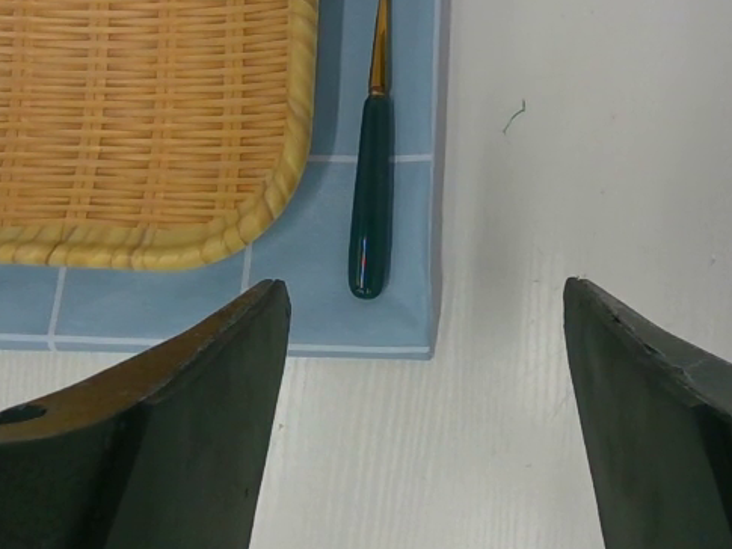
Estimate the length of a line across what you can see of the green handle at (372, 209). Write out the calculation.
Physical size ≈ 8.6 cm
Edges: (366, 298), (381, 95)
Size in pixels = √((381 - 366)² + (298 - 95)²) = 204 px
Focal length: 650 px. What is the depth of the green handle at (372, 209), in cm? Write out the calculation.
Depth = focal length × physical size / size in pixels = 650 × 8.6 / 204 = 27.4 cm
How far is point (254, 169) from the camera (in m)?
0.268
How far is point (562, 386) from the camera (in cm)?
28.1
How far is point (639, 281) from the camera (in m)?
0.281
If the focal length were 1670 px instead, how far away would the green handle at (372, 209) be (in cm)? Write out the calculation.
Depth = focal length × physical size / size in pixels = 1670 × 8.6 / 204 = 70.4 cm
